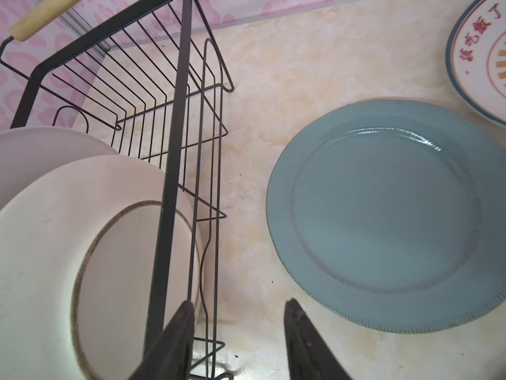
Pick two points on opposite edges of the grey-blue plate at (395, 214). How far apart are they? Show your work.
Actual span ~ 21.4 cm
Opposite edges: (347, 318), (454, 113)
Apparent span = sqrt((454 - 347)**2 + (318 - 113)**2) = 231 px
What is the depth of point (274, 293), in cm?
24.9
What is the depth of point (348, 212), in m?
0.239
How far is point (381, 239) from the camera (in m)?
0.220
